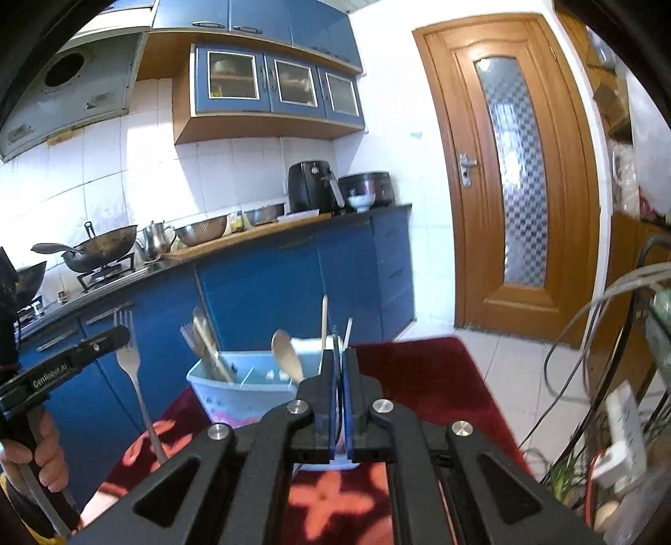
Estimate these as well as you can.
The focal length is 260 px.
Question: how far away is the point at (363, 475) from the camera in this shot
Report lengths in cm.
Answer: approximately 25 cm

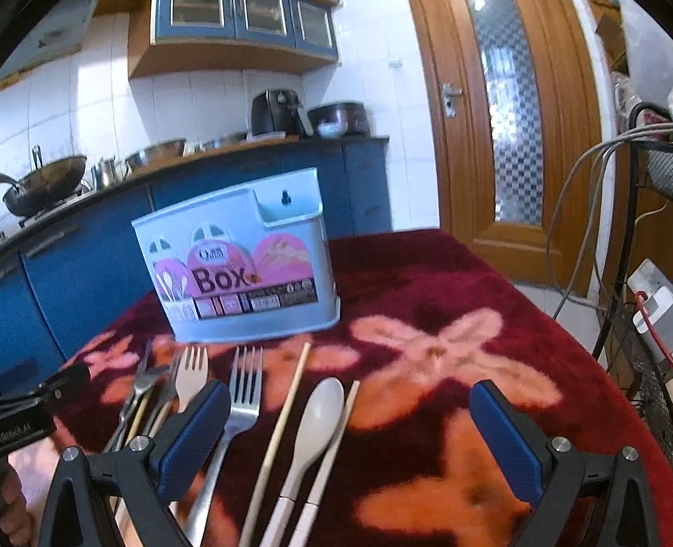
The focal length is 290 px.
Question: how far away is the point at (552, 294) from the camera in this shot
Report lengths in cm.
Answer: approximately 120 cm

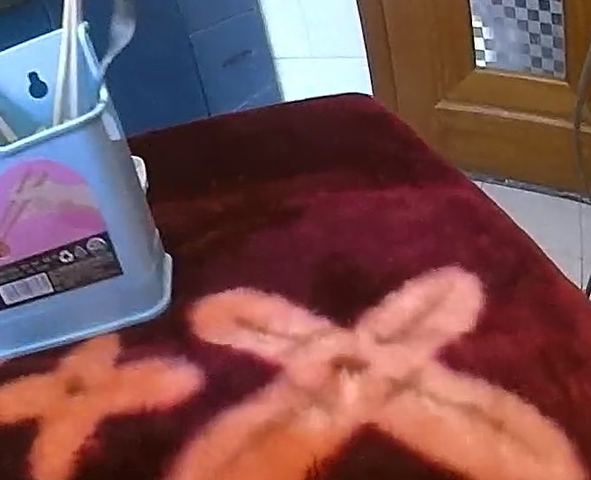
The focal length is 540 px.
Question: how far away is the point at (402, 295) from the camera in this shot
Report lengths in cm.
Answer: approximately 25 cm

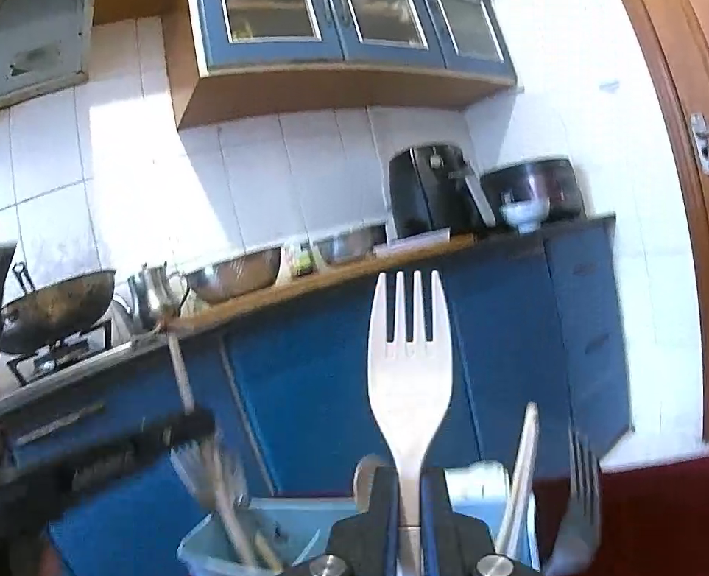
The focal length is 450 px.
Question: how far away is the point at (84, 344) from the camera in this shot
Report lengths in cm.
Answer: approximately 80 cm

